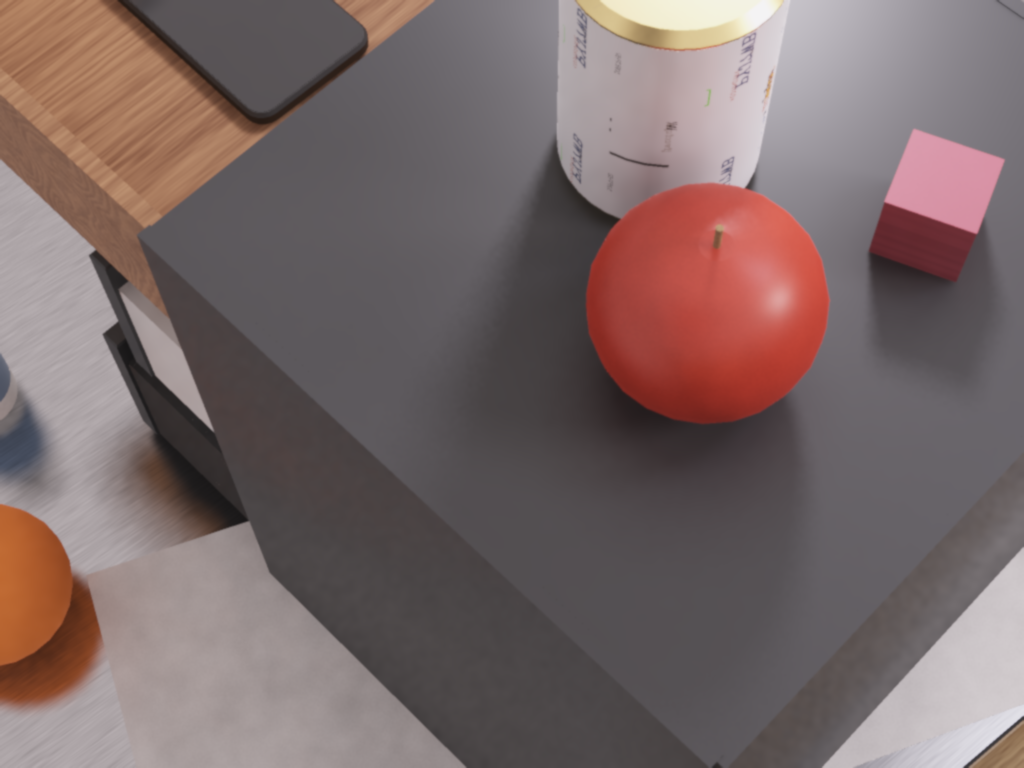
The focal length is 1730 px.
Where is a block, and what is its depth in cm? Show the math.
Pixel: (935, 205)
Edges: (913, 266), (957, 144)
Span in pixels = sqrt((957 - 913)^2 + (266 - 144)^2) = 130 px
Real span ≈ 4.5 cm
Depth = focal length * real span / span in pixels = 1730 * 4.5 / 130 = 59.9 cm
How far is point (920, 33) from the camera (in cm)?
66.1
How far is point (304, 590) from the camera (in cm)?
88.5
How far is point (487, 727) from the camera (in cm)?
76.5
